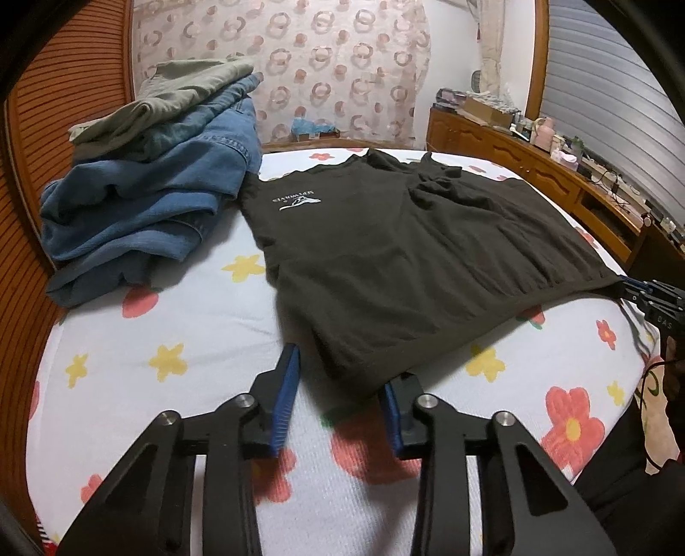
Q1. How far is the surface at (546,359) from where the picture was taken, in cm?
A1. 11.9

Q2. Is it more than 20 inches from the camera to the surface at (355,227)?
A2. No

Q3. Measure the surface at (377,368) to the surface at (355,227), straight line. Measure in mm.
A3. 113

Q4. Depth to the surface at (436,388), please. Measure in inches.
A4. 4.4

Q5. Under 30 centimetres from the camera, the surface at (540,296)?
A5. Yes

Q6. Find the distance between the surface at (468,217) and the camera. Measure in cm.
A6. 20.0

